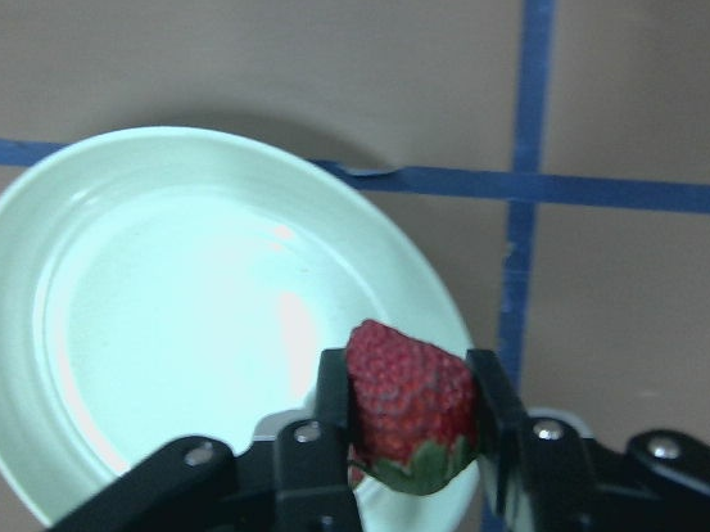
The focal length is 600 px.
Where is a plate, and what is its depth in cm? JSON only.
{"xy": [158, 284], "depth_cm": 22.8}
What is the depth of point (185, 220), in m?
0.22
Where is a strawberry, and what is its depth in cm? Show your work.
Position in the image: (415, 392)
Edge pixels: (409, 337), (414, 494)
Span in the image = √((414 - 409)² + (494 - 337)²) = 157 px
Actual span ≈ 3.5 cm
Depth = focal length · actual span / span in the image = 600 · 3.5 / 157 = 13.4 cm
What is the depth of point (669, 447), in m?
0.10
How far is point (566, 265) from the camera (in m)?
0.20
